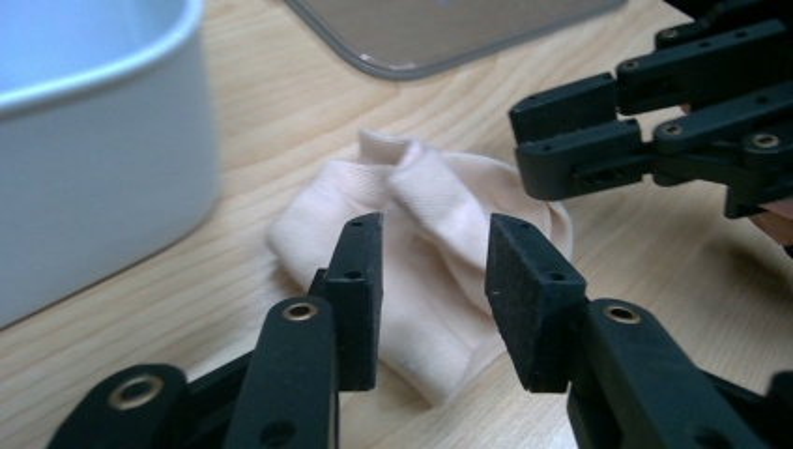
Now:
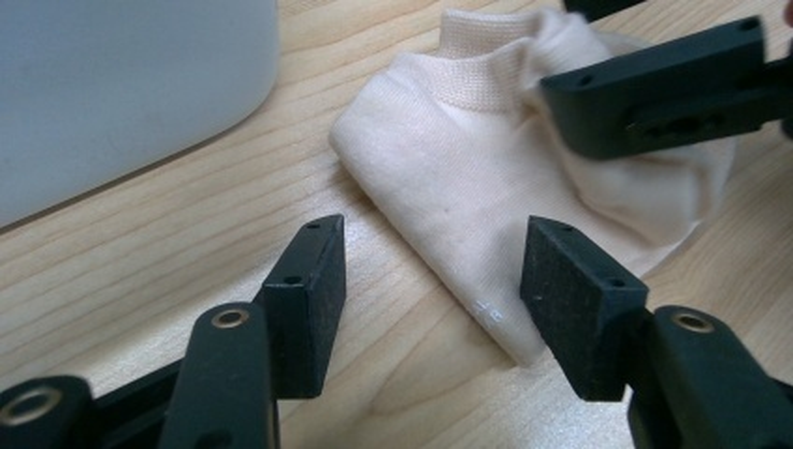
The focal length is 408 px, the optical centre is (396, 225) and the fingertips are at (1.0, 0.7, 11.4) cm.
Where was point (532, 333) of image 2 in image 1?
[442, 378]
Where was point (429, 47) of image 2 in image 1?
[350, 157]
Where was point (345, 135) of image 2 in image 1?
[280, 235]
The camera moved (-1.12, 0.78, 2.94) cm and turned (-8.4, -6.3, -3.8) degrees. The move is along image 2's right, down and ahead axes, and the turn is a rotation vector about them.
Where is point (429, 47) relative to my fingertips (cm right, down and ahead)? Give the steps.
In image 1: (350, 157)
Lens distortion: small
Without the rotation = (350, 157) rotated by (8.4, 6.3, 3.8) degrees = (401, 93)
Disparity in y = 93 - 47 = 46 px
Pixels from centre = 93 - 225 = -132 px
Depth = (focal length * move down - pixels from centre * move ahead) / disparity = (408 * 0.78 - (-132) * 2.94) / 46 = (318.24 - (-388.08)) / 46 = 706.32 / 46 = 15.4 cm
Right of the camera = (x - centre x) * depth / focal length = (429 - 396) * 15.4 / 408 = 1.2 cm
Down from the camera = (y - centre y) * depth / focal length = (47 - 225) * 15.4 / 408 = -6.7 cm
Offset = (right, down, depth) - fingertips = (1.2, -6.7, 15.4) - (1.0, 0.7, 11.4) = (0.2, -7.4, 4.0) cm
If I closed now, would that point be between the fingertips? no
